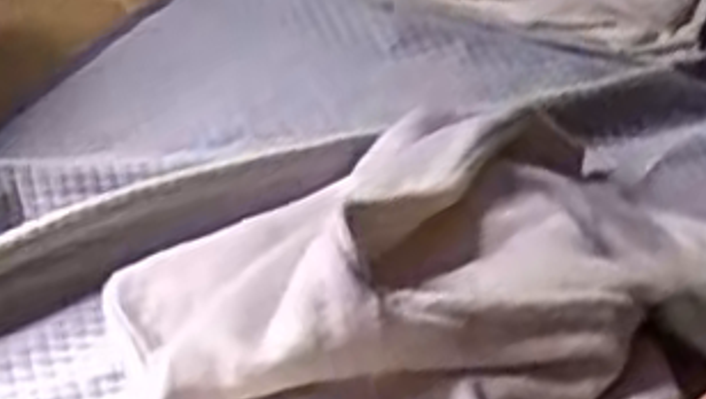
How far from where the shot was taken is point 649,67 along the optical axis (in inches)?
49.68

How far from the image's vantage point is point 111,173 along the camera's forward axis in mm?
1062

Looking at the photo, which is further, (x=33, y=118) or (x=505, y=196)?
(x=33, y=118)

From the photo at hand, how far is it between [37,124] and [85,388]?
0.290 meters

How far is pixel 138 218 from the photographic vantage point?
0.950 meters

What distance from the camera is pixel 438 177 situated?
35.28 inches

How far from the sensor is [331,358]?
0.771m

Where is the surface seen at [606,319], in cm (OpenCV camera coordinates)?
(14.1, 6.7, 80.8)

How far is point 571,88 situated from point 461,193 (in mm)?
344

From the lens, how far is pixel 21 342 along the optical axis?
875mm

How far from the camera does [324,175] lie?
1.038 m

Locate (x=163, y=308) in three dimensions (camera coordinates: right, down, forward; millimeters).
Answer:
(-119, 68, 897)

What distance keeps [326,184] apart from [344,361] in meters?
0.279

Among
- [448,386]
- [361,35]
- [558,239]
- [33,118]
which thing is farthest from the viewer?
[361,35]

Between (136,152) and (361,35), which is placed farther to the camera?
(361,35)

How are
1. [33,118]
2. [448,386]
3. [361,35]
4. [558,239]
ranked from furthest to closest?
[361,35]
[33,118]
[558,239]
[448,386]

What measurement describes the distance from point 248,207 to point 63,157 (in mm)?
152

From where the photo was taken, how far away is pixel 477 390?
2.617ft

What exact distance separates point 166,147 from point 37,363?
0.933 feet

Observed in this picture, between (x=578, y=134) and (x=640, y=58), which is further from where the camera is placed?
(x=640, y=58)

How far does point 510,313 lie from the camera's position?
0.790 m

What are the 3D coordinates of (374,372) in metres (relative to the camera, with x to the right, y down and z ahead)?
(0.012, 0.094, 0.781)

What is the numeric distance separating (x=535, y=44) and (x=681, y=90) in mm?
137
